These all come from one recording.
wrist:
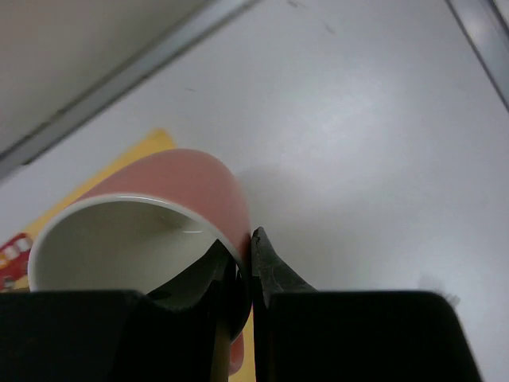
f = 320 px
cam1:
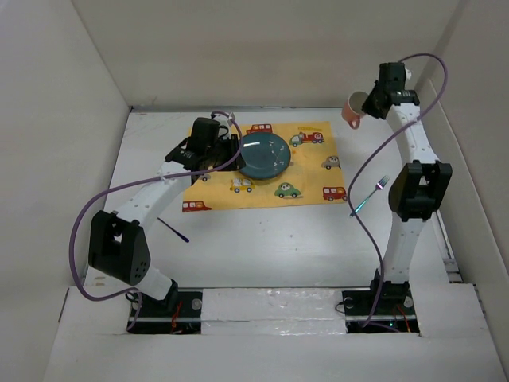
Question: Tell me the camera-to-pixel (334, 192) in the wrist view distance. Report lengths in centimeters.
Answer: 30.8

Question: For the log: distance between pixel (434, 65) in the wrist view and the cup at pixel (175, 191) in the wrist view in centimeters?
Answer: 27.6

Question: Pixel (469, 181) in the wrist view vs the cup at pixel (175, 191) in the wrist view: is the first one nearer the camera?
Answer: no

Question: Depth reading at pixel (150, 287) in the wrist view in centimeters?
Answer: 16.7

